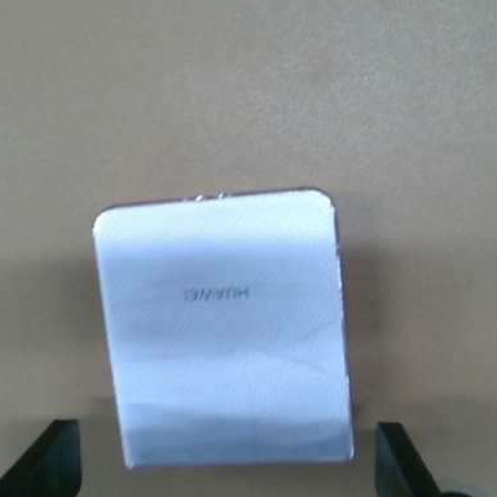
my fingertips and the pale lavender phone located at (x=219, y=329): how far apart? A rough figure will do. 4 centimeters
